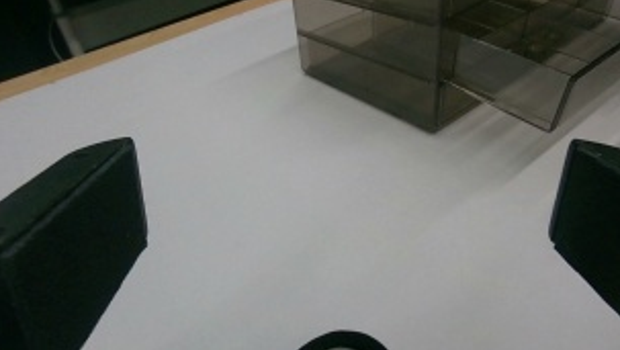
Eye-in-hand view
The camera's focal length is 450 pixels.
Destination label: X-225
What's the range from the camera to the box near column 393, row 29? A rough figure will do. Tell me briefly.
Close to 262 millimeters.
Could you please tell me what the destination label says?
The destination label says X-225.
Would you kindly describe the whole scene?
A translucent grey-brown drawer unit stands on a white surface near the top right, with one drawer pulled open. Two dark gripper fingers reach in from the left and right sides, and part of a dark curved object shows at the bottom edge. A light brown edge borders the white surface at the upper left, with a dark area beyond it.
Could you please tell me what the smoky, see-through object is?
It is a plastic drawer unit.
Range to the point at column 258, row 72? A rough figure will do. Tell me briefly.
378 millimeters or so.
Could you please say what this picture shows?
The picture shows a smoky, see-through plastic drawer unit on a white surface, seen between two dark gripper fingers.
